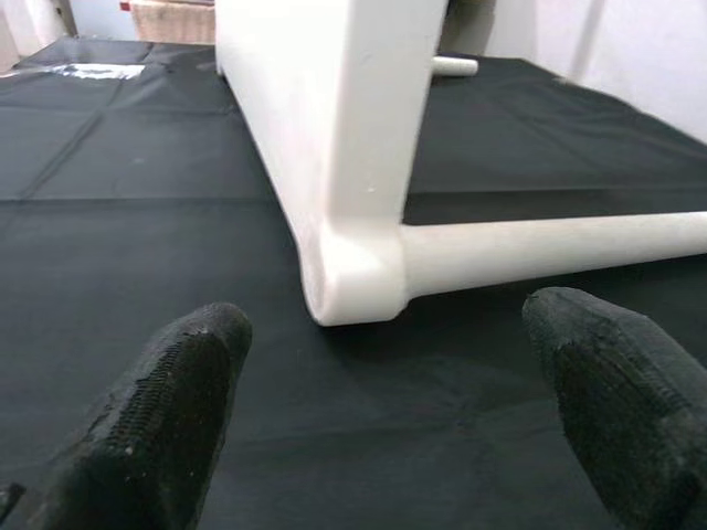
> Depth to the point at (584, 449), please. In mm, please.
Maybe 77 millimetres.
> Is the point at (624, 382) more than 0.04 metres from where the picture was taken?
yes
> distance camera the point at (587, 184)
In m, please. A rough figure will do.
About 0.50 metres.
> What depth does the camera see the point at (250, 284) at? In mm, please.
I'd estimate 278 millimetres.
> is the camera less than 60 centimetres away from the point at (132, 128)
yes
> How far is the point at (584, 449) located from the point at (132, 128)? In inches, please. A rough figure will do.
~21 inches
